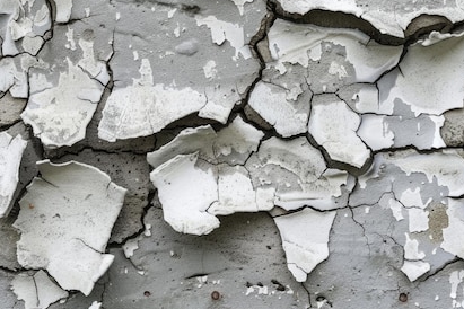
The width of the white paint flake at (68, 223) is 6.0cm.
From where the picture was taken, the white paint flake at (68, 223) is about 47.7cm away.
